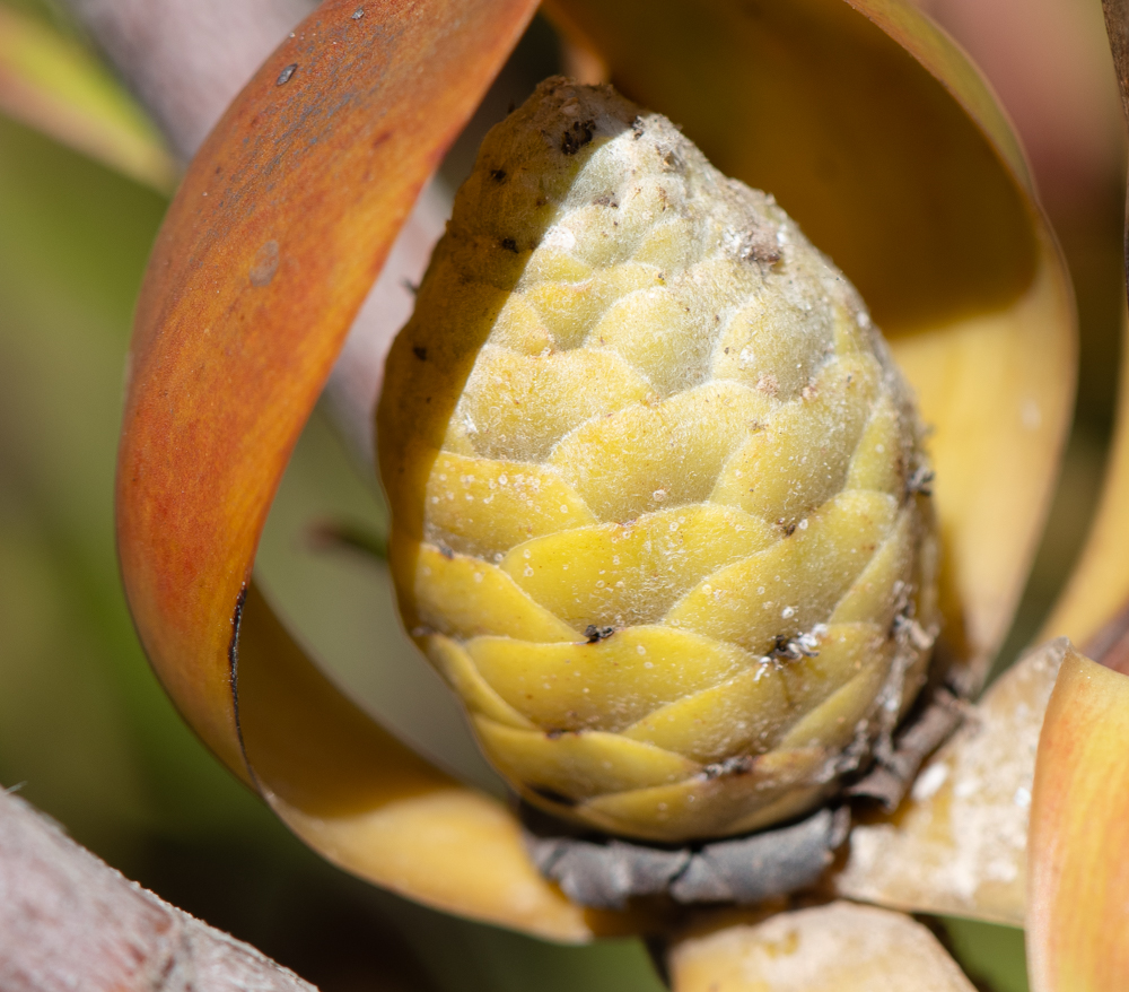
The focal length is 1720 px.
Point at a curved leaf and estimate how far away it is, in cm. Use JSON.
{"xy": [964, 810], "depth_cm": 7.8}
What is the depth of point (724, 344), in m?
0.066
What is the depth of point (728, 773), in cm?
7.1
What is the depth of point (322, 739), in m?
0.081
